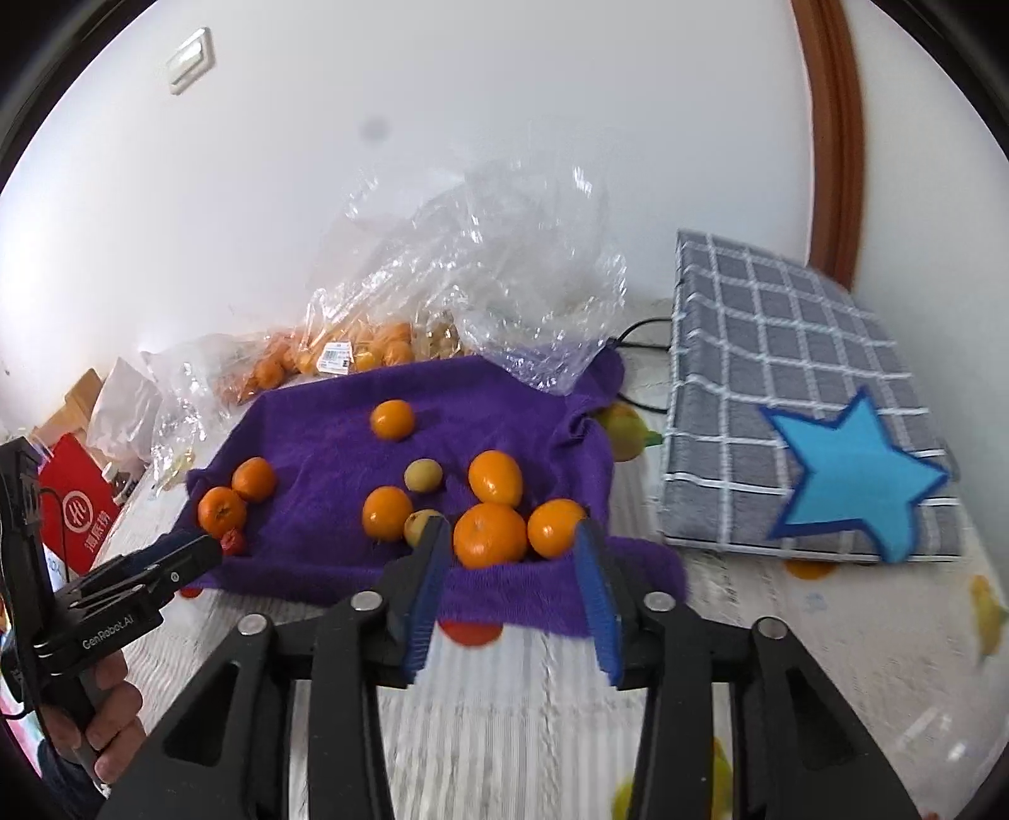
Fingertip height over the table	3.3 inches
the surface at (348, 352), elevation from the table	1.4 inches
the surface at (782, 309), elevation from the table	2.3 inches
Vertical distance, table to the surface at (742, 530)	0.8 inches
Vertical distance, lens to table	7.6 inches
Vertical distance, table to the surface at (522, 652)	0.0 inches
